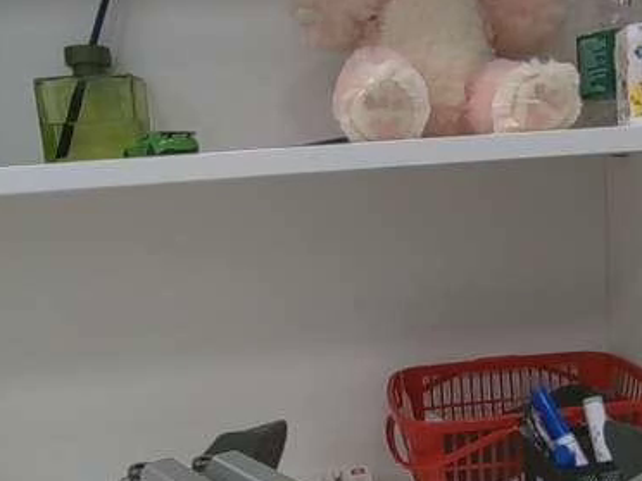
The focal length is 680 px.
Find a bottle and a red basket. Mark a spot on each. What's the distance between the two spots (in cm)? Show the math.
Bottle: at (92, 112), depth ≈ 63.7 cm
Red basket: at (475, 397), depth ≈ 74.5 cm
Gap across the image ≈ 46.8 cm
Depth gap = 74.5 - 63.7 = 10.8 cm
Straight-line distance = √(gap across the image² + depth gap²) = √(46.8² + 10.8²) = 48.0 cm
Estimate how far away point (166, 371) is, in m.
0.717
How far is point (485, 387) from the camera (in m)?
0.745
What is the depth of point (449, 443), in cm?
57.8
